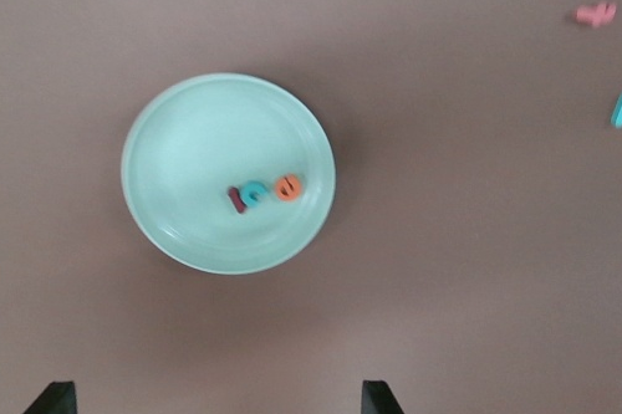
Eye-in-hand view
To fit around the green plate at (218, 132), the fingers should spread 19.6cm.
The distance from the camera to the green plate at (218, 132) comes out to 45.4cm.
